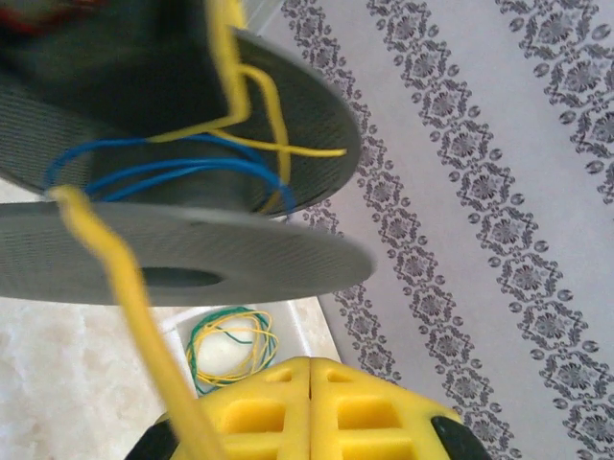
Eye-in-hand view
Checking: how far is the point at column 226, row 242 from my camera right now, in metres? Approximately 0.118 m.
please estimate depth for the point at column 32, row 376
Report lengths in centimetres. Approximately 38.2 cm.
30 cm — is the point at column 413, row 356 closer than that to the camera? No.
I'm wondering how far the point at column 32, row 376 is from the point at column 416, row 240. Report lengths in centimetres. Approximately 48.5 cm.
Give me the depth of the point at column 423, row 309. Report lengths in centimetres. Approximately 54.5 cm.
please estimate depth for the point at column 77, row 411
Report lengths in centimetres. Approximately 39.5 cm.
